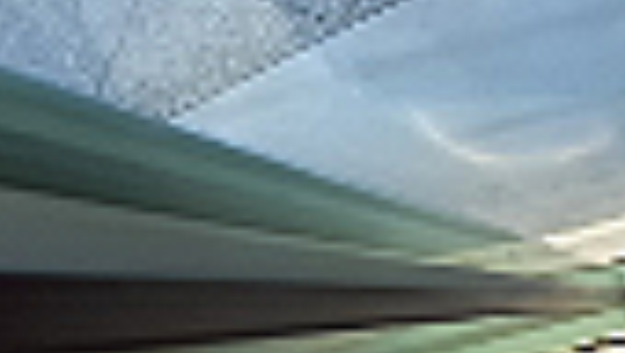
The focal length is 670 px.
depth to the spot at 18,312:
13.7 cm
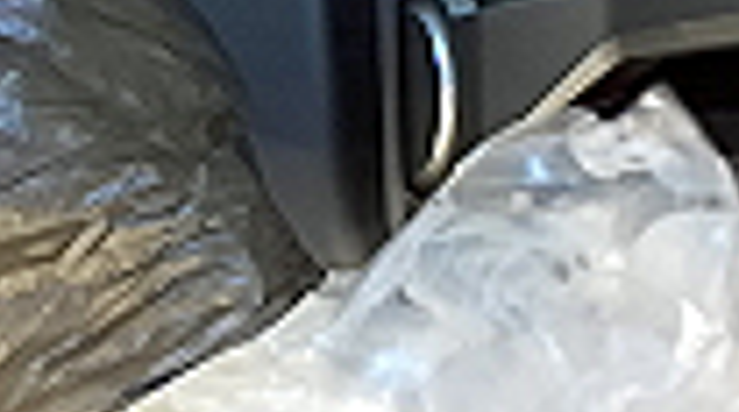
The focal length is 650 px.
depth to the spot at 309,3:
38.9 cm
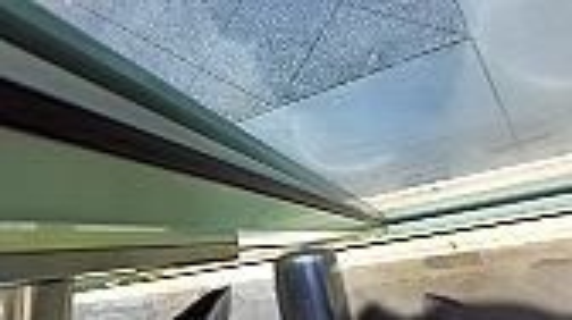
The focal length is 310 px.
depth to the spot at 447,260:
85.0 cm
